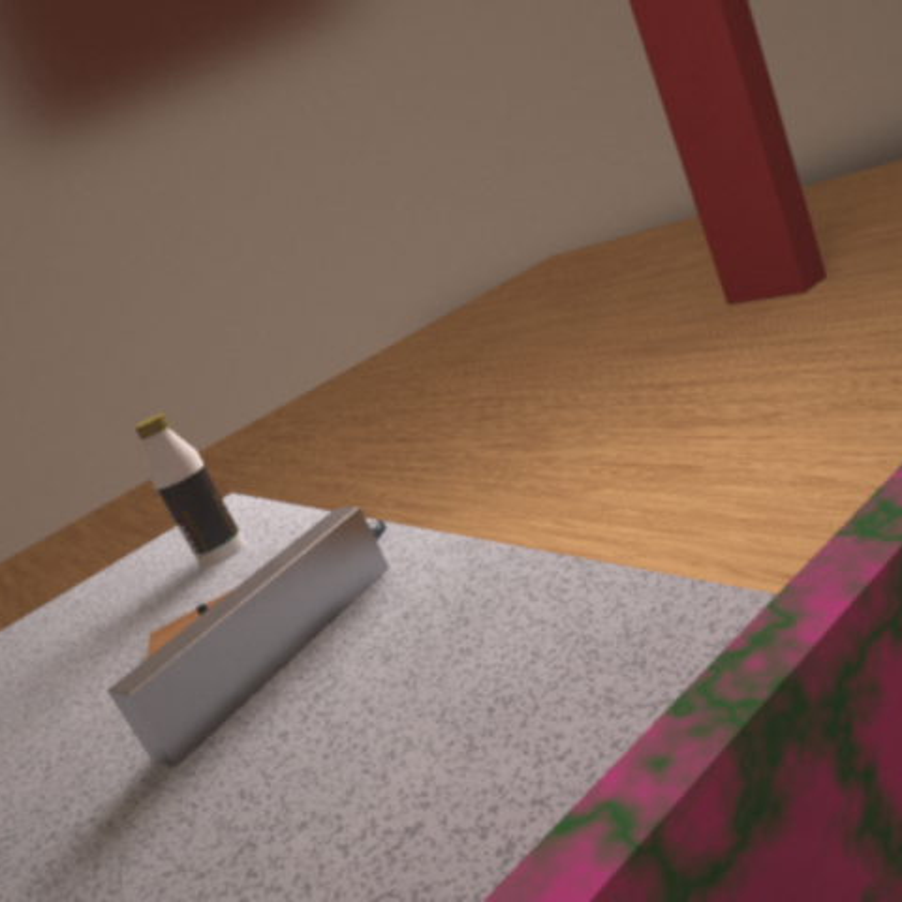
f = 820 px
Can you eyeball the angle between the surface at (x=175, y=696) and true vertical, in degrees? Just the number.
0

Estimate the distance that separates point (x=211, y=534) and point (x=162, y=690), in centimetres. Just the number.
33.1

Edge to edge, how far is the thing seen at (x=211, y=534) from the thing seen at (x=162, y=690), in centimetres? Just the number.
22.5

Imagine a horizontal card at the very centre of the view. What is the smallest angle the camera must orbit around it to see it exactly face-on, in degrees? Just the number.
73

